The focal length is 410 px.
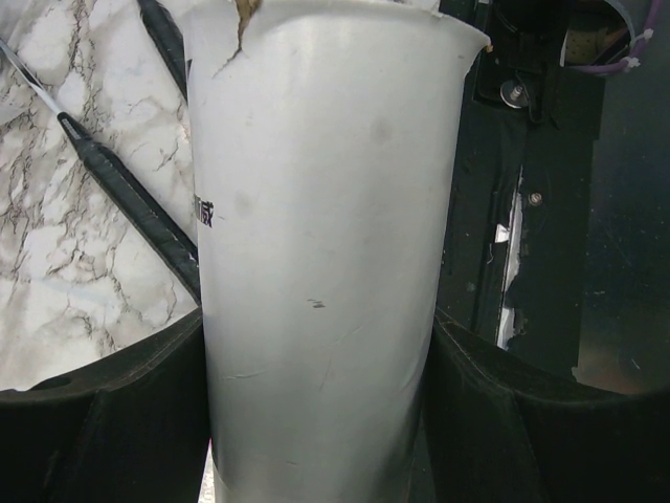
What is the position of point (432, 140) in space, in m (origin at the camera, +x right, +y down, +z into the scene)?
(0.019, -0.023, 0.080)

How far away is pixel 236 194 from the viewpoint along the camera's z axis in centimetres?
8.0

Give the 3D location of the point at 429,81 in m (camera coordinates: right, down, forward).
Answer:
(0.017, -0.032, 0.074)

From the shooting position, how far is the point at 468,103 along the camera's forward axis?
36.3cm

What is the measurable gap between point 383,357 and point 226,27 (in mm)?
71

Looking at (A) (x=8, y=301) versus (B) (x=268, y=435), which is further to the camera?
(A) (x=8, y=301)

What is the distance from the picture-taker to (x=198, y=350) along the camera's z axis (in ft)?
0.364

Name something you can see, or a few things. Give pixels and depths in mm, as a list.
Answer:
- white tube (326, 262): 79 mm

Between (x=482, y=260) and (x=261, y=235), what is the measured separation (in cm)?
28.0

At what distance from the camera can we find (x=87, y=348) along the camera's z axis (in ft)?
0.971

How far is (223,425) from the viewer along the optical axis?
0.101 m

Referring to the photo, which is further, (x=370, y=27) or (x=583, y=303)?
(x=583, y=303)

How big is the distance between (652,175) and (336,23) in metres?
0.395

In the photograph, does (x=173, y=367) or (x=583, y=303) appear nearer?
(x=173, y=367)

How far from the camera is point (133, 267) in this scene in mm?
312

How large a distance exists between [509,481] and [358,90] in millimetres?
70

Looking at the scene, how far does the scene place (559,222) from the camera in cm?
33.5

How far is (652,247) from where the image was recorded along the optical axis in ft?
1.096
